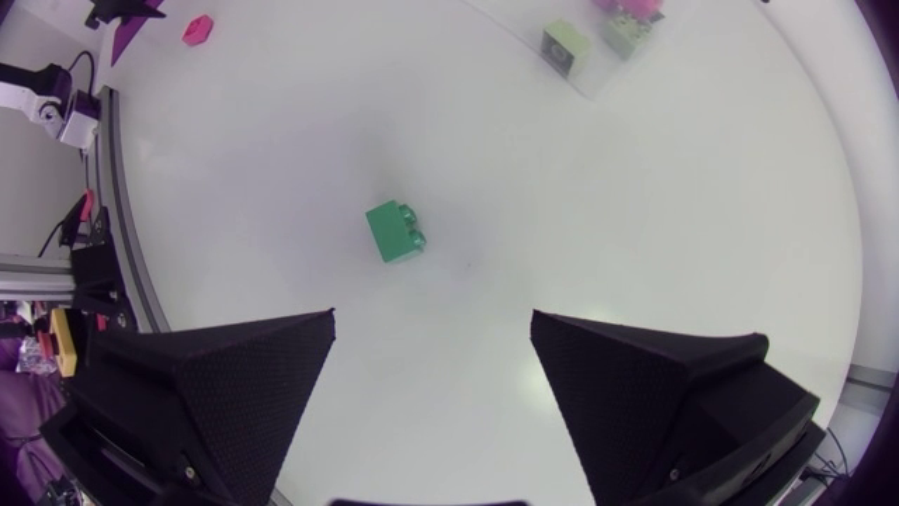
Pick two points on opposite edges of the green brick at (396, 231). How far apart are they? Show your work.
Real span ≈ 3.3 cm
Opposite edges: (385, 202), (406, 255)
Span in the image = √((406 - 385)² + (255 - 202)²) = 57 px
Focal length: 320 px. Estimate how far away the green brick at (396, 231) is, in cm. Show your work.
Distance from the camera = focal length × real span / span in the image = 320 × 3.3 / 57 = 18.5 cm
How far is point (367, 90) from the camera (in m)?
0.220
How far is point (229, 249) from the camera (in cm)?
22.2
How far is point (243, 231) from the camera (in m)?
0.222
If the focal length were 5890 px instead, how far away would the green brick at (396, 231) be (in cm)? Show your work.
Distance from the camera = focal length × real span / span in the image = 5890 × 3.3 / 57 = 341.0 cm
